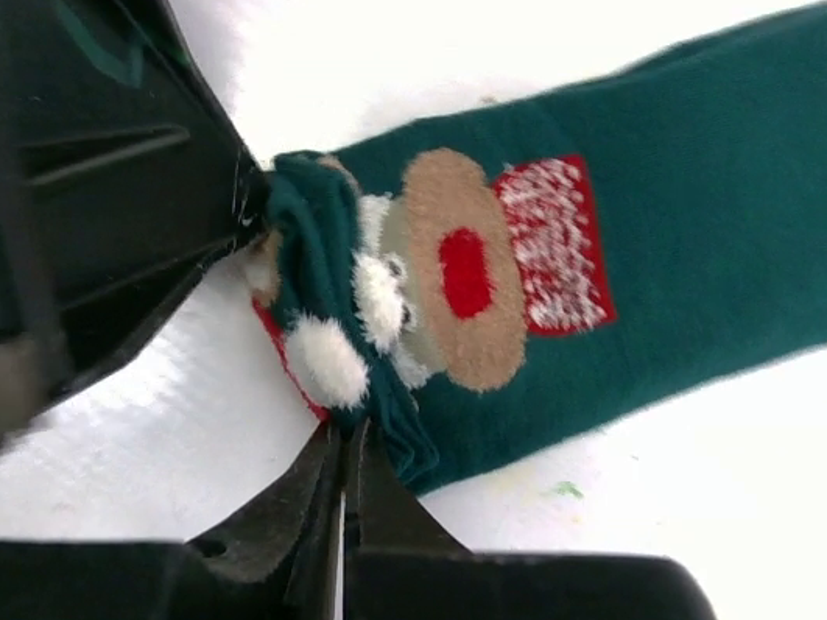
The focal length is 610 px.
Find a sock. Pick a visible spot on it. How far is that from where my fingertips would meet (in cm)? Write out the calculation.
Where the fingertips would meet: pixel (349, 429), depth ≈ 14.9 cm
Sock: pixel (494, 279), depth ≈ 14.5 cm
Forward = object depth - fingertip depth = 14.5 - 14.9 = -0.4 cm
Right of the fingertips ≈ 3.4 cm
Down from the fingertips ≈ -3.6 cm
Distance = √(forward² + right² + down²) = √((-0.4)² + 3.4² + (-3.6)²) = 5.0 cm
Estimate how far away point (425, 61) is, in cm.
14.5
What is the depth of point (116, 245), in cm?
9.1
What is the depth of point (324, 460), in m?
0.110
